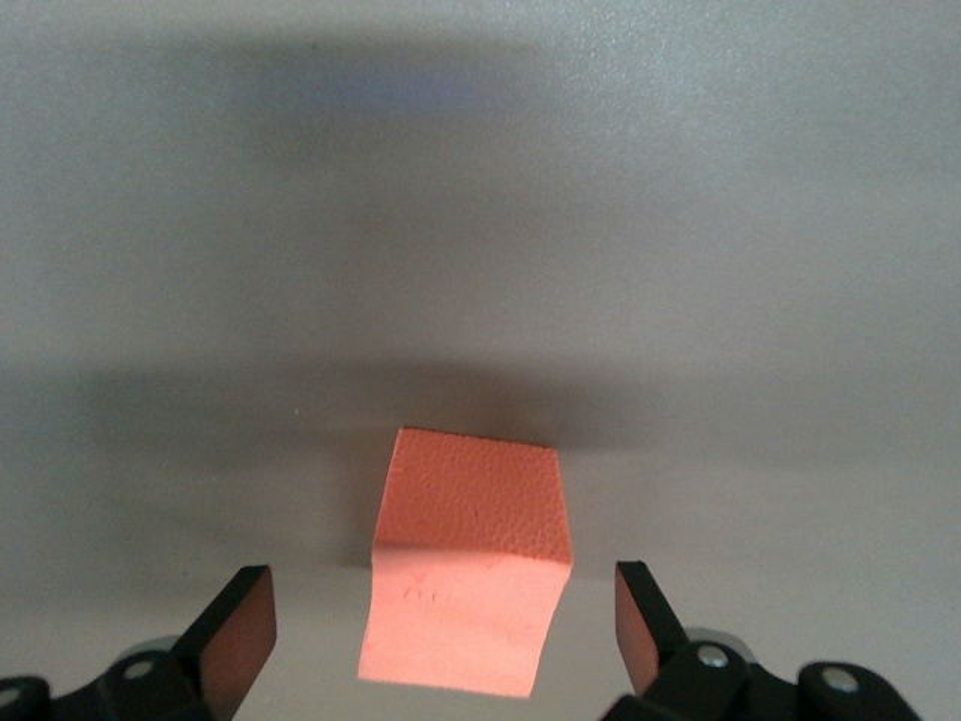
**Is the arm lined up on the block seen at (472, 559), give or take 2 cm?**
yes

